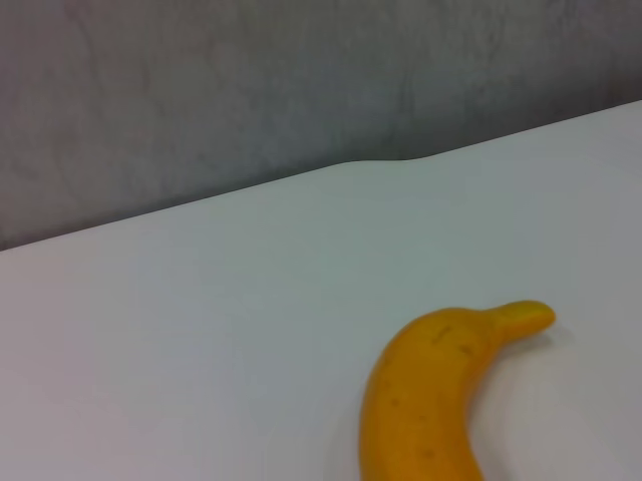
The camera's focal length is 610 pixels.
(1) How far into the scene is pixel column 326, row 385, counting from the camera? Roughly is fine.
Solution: 24 centimetres.
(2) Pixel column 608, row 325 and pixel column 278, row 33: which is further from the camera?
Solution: Pixel column 278, row 33.
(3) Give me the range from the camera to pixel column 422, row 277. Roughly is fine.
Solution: 28 centimetres.
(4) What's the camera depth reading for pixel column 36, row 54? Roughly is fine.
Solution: 35 centimetres.
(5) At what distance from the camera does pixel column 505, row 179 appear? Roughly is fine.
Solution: 35 centimetres.
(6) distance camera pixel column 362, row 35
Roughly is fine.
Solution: 39 centimetres.
